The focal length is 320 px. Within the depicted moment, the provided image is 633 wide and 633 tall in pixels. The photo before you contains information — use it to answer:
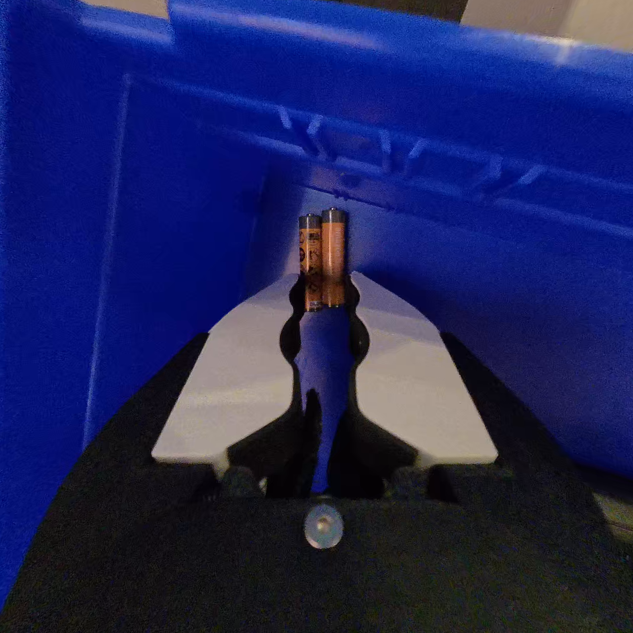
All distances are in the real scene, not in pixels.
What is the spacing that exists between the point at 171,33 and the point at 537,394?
0.17m

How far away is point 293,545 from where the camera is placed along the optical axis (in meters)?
0.05

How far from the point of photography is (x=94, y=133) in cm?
7.5

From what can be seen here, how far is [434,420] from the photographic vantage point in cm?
6.9

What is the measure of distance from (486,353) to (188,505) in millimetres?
135

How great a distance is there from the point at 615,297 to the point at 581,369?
33mm

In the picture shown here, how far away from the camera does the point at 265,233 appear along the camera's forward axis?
156 mm

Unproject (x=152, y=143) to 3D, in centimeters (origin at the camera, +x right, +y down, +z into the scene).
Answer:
(-4.6, -4.9, 9.0)

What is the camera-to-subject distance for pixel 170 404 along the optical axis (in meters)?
0.07

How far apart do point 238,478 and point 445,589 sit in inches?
1.40

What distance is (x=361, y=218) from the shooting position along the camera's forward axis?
144mm

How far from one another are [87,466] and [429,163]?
0.10m

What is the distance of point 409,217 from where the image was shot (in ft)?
0.46

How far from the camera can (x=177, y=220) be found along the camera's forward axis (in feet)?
0.36

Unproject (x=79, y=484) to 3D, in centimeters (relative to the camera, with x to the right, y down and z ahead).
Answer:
(-4.2, 3.0, 6.1)

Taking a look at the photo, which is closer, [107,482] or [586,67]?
[586,67]

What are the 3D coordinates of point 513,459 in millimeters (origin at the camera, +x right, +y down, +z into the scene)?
(38, 27, 62)

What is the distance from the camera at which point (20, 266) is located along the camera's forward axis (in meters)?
0.07
